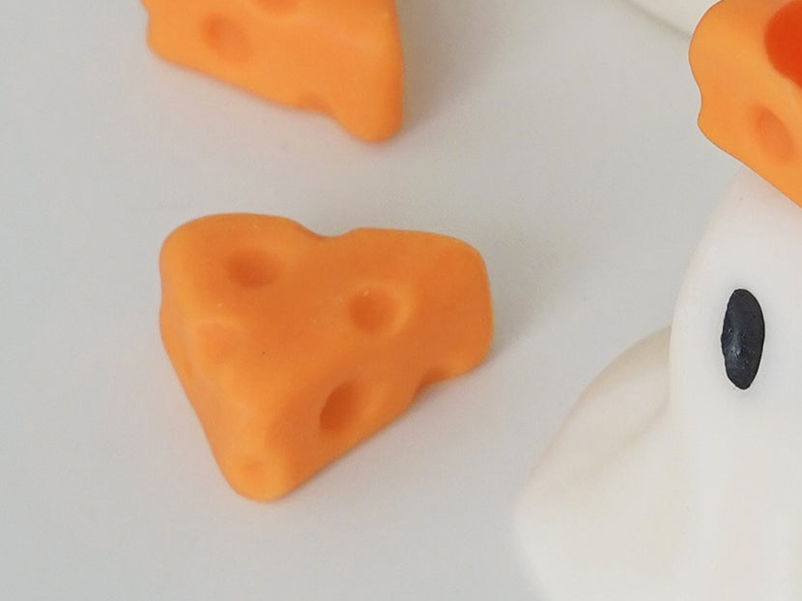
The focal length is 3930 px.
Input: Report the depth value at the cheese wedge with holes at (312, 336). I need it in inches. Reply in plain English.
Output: The camera is separated from the cheese wedge with holes at (312, 336) by 17.1 inches.
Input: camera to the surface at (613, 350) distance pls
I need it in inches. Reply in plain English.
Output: The surface at (613, 350) has a depth from the camera of 17.8 inches.
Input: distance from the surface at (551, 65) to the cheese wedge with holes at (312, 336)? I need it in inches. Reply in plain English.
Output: The surface at (551, 65) and the cheese wedge with holes at (312, 336) are 2.5 inches apart.
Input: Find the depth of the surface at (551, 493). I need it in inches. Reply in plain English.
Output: Measured from the camera, the surface at (551, 493) is 16.9 inches away.
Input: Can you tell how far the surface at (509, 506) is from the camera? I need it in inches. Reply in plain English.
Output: The camera sees the surface at (509, 506) at a depth of 17.1 inches.
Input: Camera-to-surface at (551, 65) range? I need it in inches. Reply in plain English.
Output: The estimated depth of the surface at (551, 65) from the camera is 19.1 inches.
